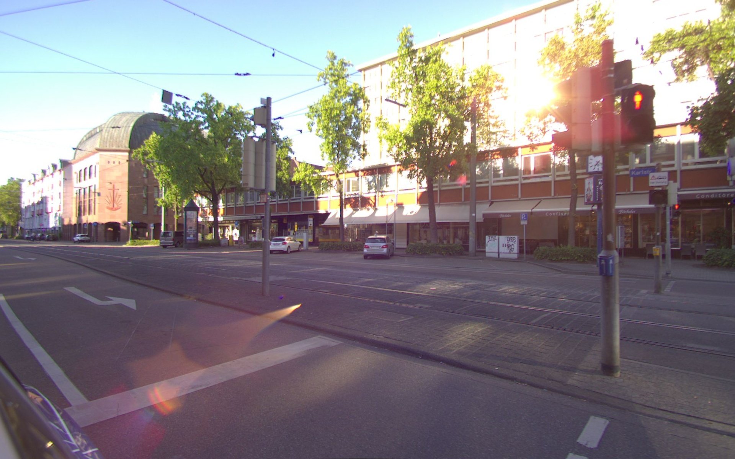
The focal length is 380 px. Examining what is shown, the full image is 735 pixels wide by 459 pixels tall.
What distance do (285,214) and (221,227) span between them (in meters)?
17.1

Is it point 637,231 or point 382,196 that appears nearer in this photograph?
point 637,231

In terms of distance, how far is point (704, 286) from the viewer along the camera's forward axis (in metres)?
13.4

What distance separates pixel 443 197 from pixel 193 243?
27362 millimetres

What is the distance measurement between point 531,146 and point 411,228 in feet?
44.3

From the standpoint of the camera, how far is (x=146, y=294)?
9.65 metres

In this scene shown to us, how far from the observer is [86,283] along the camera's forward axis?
39.8 feet

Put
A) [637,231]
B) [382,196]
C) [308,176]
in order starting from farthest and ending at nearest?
[382,196] > [308,176] > [637,231]

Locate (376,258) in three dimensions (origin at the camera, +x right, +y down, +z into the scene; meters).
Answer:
(0.94, 1.96, 25.21)

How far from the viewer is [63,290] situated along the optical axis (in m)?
10.6

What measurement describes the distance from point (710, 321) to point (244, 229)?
53.4 m

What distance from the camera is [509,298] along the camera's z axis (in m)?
8.64

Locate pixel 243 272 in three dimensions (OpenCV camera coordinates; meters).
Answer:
(-4.65, 1.71, 14.98)

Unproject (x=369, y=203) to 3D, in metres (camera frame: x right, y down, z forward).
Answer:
(0.76, -2.36, 37.58)

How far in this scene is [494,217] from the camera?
2705 centimetres

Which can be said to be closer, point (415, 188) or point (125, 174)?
point (415, 188)

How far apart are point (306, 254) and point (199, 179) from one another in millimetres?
20426

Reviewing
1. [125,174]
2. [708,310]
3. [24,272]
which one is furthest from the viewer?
[125,174]

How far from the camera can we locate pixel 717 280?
14.9 m

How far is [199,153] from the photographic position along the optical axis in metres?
51.9

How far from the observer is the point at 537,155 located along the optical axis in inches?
1070

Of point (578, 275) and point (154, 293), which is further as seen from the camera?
point (578, 275)

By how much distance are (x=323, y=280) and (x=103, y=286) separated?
650 cm
